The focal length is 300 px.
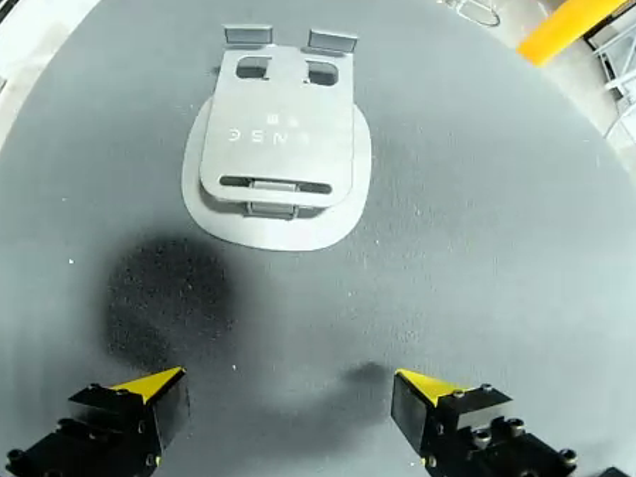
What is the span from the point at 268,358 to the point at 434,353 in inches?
3.10

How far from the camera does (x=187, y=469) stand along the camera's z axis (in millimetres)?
107

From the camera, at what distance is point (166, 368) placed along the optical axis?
0.369 feet

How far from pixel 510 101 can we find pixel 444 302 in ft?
0.471

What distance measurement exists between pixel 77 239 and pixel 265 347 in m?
0.107

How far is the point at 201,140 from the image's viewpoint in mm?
125

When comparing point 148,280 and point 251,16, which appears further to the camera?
point 251,16

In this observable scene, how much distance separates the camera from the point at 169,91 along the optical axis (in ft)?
0.415

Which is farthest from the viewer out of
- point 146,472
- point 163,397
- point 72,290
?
point 72,290

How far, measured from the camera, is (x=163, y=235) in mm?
119

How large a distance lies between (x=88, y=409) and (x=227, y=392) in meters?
0.074

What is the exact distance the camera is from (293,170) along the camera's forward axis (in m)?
0.111

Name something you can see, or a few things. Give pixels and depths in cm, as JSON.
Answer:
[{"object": "flat grey metal phone stand", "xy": [276, 162], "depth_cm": 11.0}]

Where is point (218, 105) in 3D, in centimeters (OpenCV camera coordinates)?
(-4.0, -5.6, 11.1)

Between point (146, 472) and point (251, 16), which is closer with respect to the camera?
point (146, 472)

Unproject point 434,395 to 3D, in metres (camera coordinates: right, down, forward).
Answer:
(0.037, 0.047, 0.078)

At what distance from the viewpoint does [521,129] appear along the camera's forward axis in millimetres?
153

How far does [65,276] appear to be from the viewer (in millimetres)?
109
